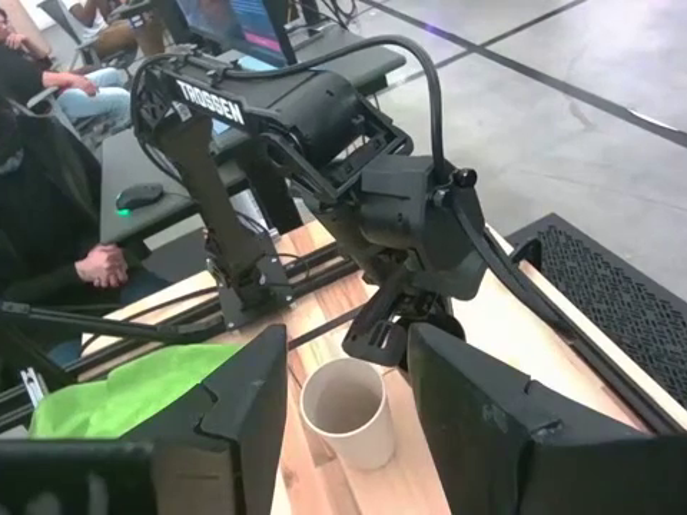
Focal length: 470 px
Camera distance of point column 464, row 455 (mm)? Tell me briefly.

In this image, the depth of point column 464, row 455 is roughly 80 mm.

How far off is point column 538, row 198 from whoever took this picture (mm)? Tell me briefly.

From where the picture was taken, point column 538, row 198 is about 2032 mm away.

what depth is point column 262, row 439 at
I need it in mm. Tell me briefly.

Point column 262, row 439 is at a depth of 73 mm.

